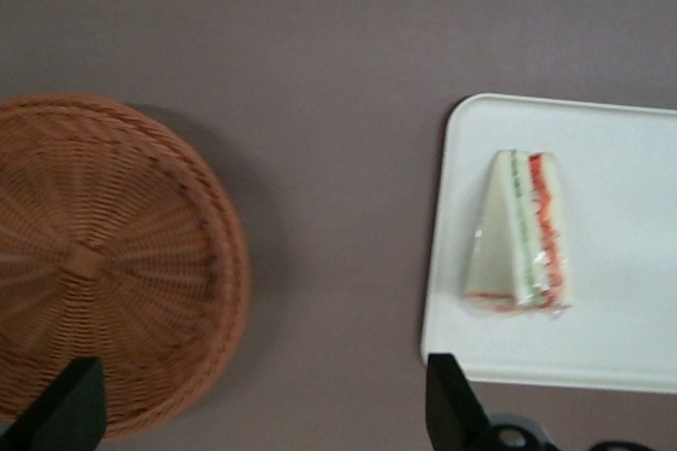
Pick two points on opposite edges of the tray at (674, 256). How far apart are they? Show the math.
Actual span ≈ 26.6 cm
Edge pixels: (603, 388), (621, 107)
Span in the image = √((621 − 603)² + (388 − 107)²) = 282 px
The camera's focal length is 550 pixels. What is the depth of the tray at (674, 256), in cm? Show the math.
Distance from the camera = focal length × actual span ÷ span in the image = 550 × 26.6 ÷ 282 = 51.9 cm
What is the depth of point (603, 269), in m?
0.507
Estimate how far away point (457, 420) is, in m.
0.115
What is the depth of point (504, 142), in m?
0.489
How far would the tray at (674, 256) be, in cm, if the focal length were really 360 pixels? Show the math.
Distance from the camera = focal length × actual span ÷ span in the image = 360 × 26.6 ÷ 282 = 34.0 cm
